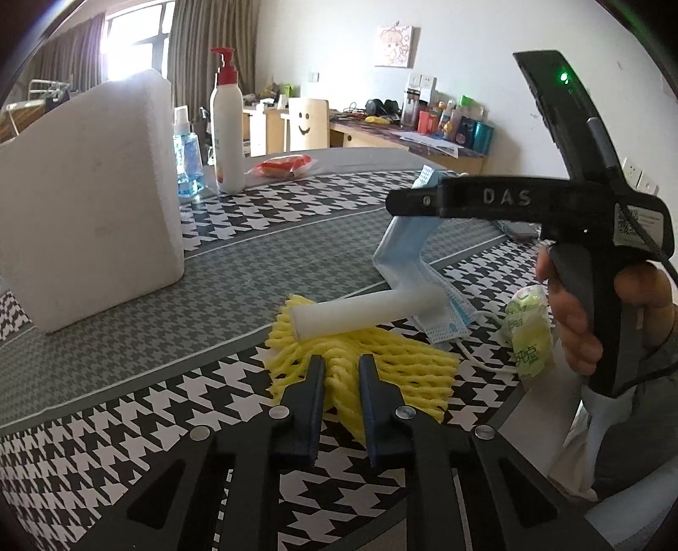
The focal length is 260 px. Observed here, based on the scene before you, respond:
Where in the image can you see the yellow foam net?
[342, 367]

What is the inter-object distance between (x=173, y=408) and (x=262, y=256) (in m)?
0.14

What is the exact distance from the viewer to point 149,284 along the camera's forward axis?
0.523 ft

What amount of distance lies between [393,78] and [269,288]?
5.231ft

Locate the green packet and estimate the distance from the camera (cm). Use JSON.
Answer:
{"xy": [527, 335], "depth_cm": 14.4}

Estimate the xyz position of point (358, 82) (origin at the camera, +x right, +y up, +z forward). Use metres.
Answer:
(0.117, 1.421, 1.314)

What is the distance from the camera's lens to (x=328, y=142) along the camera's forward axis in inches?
37.28

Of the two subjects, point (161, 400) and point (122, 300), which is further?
point (122, 300)

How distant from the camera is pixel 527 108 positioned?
66.2 centimetres

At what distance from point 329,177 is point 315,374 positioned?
33.1 cm

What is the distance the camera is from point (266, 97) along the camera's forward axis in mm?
2050

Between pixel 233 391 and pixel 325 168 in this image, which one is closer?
pixel 233 391

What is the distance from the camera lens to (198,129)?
7.265ft

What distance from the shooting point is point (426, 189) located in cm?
13.2

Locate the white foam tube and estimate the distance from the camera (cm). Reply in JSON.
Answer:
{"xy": [364, 311], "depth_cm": 14.0}

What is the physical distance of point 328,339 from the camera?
0.13 metres

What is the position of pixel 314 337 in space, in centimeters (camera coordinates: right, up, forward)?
(-1.3, -2.1, 13.1)

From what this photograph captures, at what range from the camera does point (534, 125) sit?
2.221ft

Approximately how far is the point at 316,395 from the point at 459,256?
0.701 ft

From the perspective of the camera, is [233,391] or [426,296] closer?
[233,391]
